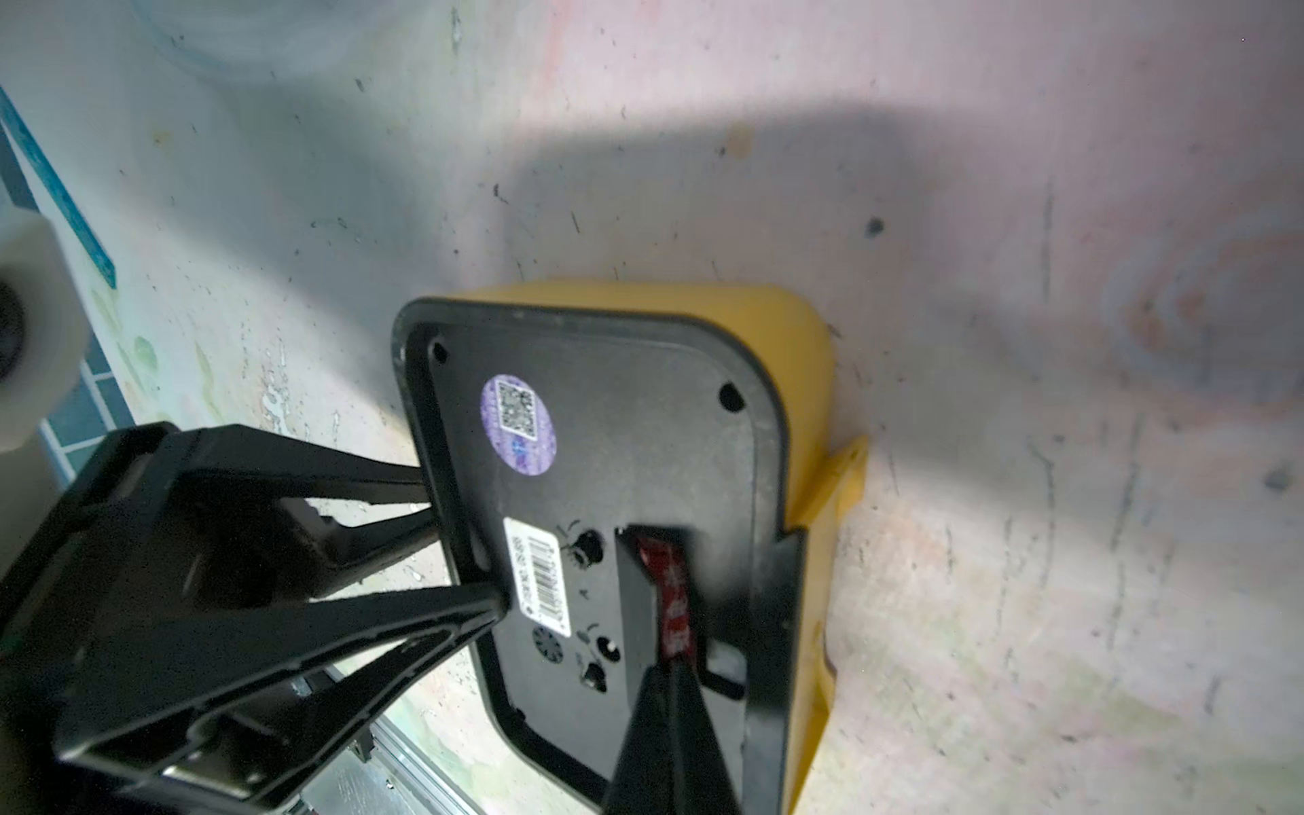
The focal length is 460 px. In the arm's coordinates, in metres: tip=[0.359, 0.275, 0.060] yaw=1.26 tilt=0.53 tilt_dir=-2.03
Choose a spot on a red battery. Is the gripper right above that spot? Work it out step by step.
Red battery: pixel (666, 600)
Going straight down, the gripper lands at: (741, 551)
Gap right in the picture ≈ 0.000 m
Gap up in the picture ≈ 0.018 m, after correcting for the viewing angle (in raw pixels, the point is below the landing spot)
Picture right, in the arm's axes = (cos(yaw), sin(yaw)) = (cos(1.26), sin(1.26)) = (0.306, 0.952)
Picture up, in the arm's axes = (-sin(yaw), cos(yaw)) = (-0.952, 0.306)
Move = gap right × picture right + gap up × picture up = 0.000 × (0.306, 0.952) + 0.018 × (-0.952, 0.306) = (-0.017, 0.006) m
Target = tip + move = (0.359, 0.275) + (-0.017, 0.006) = (0.342, 0.281) m
Length of the move = √((-0.017)² + 0.006²) = 0.018 m
Lined up (within 0.02 m)? 0.018 < 0.02, so yes
